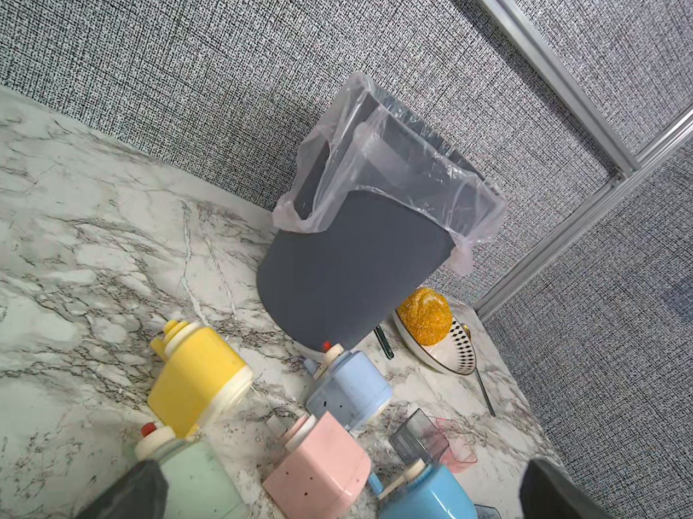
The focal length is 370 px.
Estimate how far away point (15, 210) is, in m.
0.363
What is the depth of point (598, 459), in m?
0.716
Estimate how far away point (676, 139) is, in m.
0.758
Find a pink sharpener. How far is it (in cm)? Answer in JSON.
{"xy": [314, 484], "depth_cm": 29.6}
